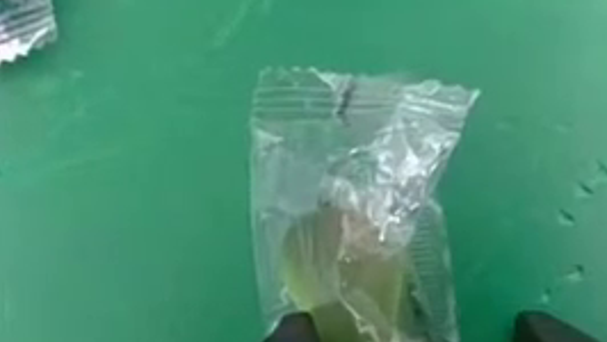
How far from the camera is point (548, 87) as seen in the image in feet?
0.357

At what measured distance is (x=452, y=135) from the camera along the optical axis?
107mm

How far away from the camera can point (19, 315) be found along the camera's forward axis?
122 mm

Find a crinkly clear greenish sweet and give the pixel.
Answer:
(359, 283)

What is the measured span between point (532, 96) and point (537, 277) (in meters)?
0.027

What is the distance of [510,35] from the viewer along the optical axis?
11.1cm

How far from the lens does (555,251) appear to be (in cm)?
10.5

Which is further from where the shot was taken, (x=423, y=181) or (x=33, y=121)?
(x=33, y=121)

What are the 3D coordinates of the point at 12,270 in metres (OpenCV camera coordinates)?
(-0.048, 0.017, 0.123)

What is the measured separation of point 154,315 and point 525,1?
0.075 m

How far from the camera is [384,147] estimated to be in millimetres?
102

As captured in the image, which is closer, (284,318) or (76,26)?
(284,318)

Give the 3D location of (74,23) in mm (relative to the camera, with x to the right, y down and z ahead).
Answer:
(-38, -24, 127)

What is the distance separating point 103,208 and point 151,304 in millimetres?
18

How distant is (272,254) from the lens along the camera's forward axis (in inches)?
4.26

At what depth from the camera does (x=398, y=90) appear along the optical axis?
0.109m

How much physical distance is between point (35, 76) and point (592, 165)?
0.090 metres
